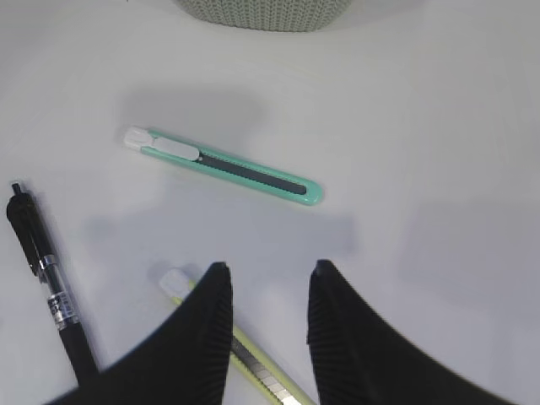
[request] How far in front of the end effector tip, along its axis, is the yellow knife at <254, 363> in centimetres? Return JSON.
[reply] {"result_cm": 6.9}
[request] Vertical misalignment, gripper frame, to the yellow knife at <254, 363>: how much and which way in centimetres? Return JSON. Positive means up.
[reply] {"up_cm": -11.0}
